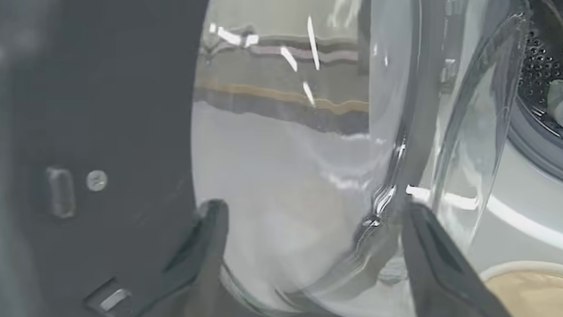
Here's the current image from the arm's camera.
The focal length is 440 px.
Query: Work out how far point (x=491, y=241) is from point (x=543, y=298).
Options: 9.2 cm | 18.8 cm
Result: 9.2 cm
Query: Straight-line distance, point (x=522, y=236) to point (x=501, y=202)?
Options: 7.4 cm | 4.8 cm
Result: 4.8 cm
Query: Give me the range from the camera to point (x=501, y=202).
Options: 51.5 cm | 103.5 cm
Result: 51.5 cm
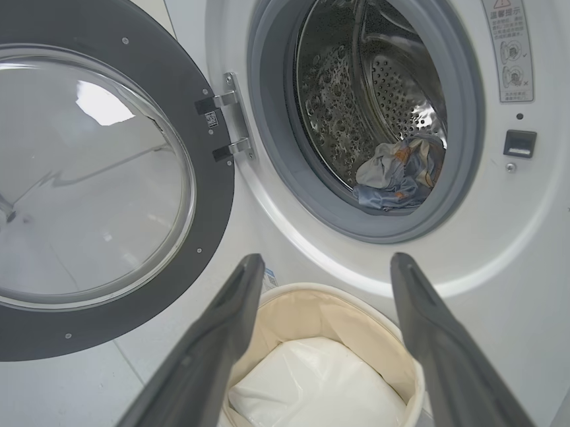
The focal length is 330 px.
Query: Work out how far point (x=212, y=125) is from point (x=163, y=120).
Options: 6.9 cm | 13.0 cm | 45.3 cm | 24.3 cm
Result: 6.9 cm
Query: Straight-line distance, point (x=397, y=113) to point (x=390, y=62)?
Options: 9.7 cm | 5.3 cm
Result: 9.7 cm
Query: Give me the range from the camera to point (x=390, y=62).
Options: 126.2 cm | 14.7 cm | 61.6 cm | 30.1 cm
Result: 61.6 cm
